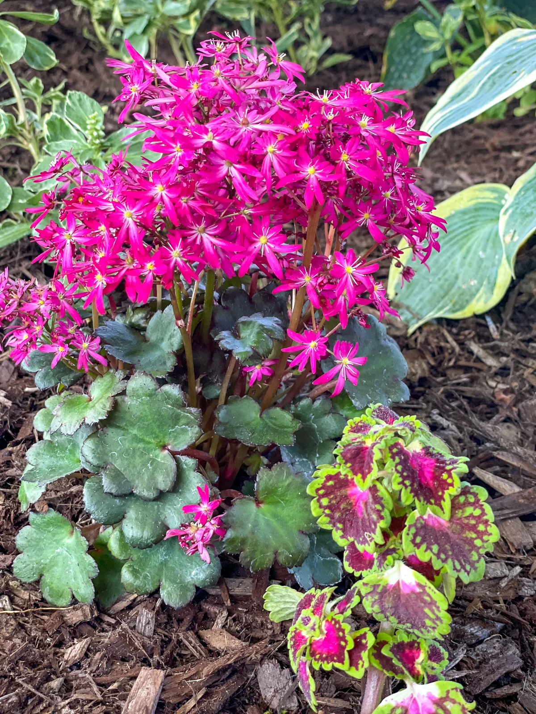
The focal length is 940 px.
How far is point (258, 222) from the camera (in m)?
0.535
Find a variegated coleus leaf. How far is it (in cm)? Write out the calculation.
Location: (454, 535)
Edge pixels: (408, 554), (492, 517)
Size in pixels = √((492 - 408)² + (554 - 517)²) = 92 px
Real size ≈ 4.7 cm
Distance = focal length · real size / size in pixels = 940 · 4.7 / 92 = 48.0 cm
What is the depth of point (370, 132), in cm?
51.9
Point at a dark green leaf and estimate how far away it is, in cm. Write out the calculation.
Location: (144, 436)
Edge pixels: (122, 478), (172, 385)
Size in pixels = √((172 - 122)² + (478 - 385)²) = 106 px
Real size ≈ 6.6 cm
Distance = focal length · real size / size in pixels = 940 · 6.6 / 106 = 58.5 cm
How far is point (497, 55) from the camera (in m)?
0.844
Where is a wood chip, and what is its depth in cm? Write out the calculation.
Location: (221, 640)
Edge pixels: (197, 633), (246, 646)
Size in pixels = √((246 - 197)² + (646 - 633)²) = 51 px
Real size ≈ 3.3 cm
Distance = focal length · real size / size in pixels = 940 · 3.3 / 51 = 60.8 cm
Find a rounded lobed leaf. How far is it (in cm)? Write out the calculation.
Location: (271, 520)
Edge pixels: (251, 569), (292, 472)
Size in pixels = √((292 - 251)² + (569 - 472)²) = 105 px
Real size ≈ 6.6 cm
Distance = focal length · real size / size in pixels = 940 · 6.6 / 105 = 59.1 cm
